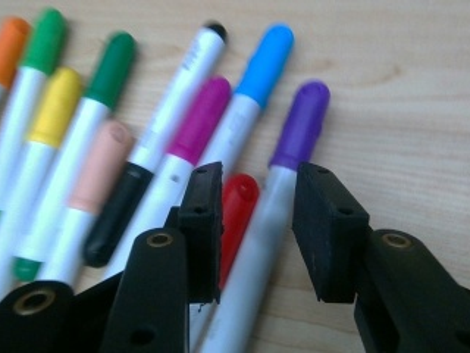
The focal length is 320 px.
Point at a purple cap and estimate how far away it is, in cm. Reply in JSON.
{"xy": [309, 109], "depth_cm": 14.2}
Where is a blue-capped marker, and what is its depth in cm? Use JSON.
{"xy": [269, 58], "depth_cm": 15.4}
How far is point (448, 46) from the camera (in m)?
0.157
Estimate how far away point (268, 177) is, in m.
0.137
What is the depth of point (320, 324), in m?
0.124
